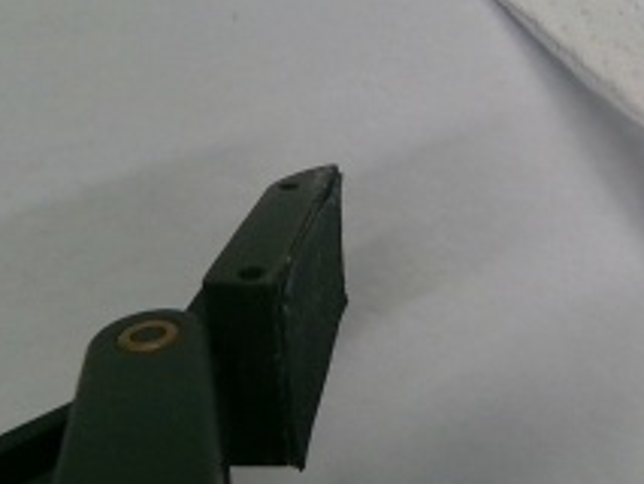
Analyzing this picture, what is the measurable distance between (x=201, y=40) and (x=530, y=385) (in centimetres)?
10.0

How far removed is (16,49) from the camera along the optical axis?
0.137 m

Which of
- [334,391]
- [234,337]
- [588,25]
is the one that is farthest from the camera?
[588,25]

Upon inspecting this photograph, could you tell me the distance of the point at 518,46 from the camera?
0.154 meters

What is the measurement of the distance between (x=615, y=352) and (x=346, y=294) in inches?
2.42

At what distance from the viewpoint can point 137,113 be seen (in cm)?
13.6

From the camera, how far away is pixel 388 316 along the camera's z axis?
0.437 feet

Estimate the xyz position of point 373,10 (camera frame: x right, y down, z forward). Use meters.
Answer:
(0.012, -0.054, 0.151)

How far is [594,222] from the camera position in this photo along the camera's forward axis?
14.5 cm

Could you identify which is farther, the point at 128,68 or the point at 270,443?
the point at 128,68

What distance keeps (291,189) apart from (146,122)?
0.171ft

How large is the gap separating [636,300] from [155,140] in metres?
0.109

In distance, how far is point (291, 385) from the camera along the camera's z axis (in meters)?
0.075

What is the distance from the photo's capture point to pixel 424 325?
5.26 inches

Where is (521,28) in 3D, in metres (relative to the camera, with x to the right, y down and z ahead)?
(0.049, -0.053, 0.155)

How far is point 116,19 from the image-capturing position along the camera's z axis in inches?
5.55

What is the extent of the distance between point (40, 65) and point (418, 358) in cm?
9.3

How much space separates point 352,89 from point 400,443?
0.075 m

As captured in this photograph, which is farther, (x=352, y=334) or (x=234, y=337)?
(x=352, y=334)

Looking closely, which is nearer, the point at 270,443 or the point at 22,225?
the point at 270,443

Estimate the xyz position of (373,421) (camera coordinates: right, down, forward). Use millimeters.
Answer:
(10, 34, 127)

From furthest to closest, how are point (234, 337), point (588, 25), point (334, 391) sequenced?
point (588, 25) → point (334, 391) → point (234, 337)

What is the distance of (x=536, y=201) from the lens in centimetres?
14.4
